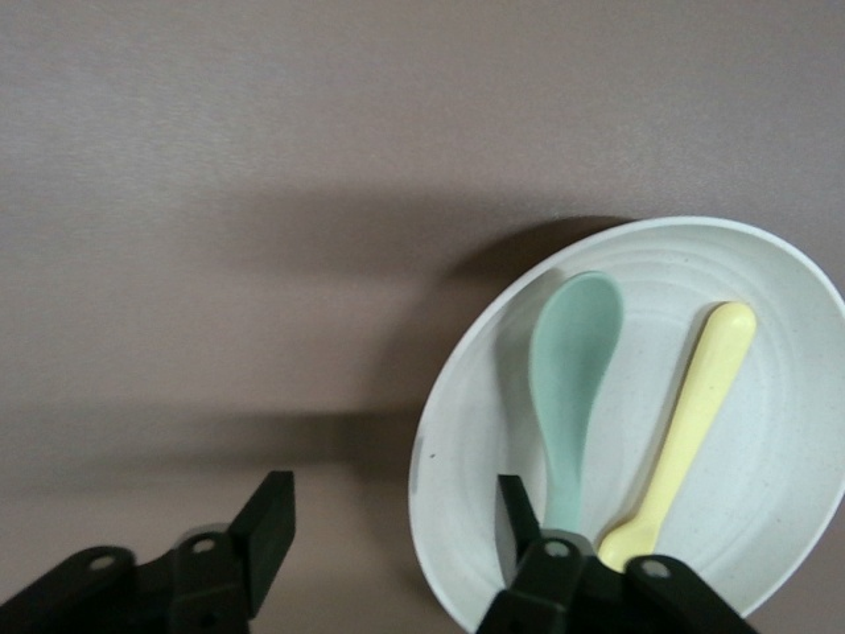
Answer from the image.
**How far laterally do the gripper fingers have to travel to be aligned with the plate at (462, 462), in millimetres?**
25 millimetres to the right, roughly.

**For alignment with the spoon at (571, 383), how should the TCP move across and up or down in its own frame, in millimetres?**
It's 66 millimetres to the right and 36 millimetres up in the gripper's frame.

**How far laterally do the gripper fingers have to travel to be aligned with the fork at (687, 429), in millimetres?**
123 millimetres to the right, roughly.

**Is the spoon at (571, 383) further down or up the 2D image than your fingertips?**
In the 2D image, the spoon at (571, 383) appears further up.

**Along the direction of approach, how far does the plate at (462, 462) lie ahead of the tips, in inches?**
About 1.8 inches.

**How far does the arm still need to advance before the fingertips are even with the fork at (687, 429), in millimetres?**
It's 57 millimetres.

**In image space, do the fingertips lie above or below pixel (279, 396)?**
The fingertips appear below pixel (279, 396) in the image.

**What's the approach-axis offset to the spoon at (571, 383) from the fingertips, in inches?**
1.4 inches.

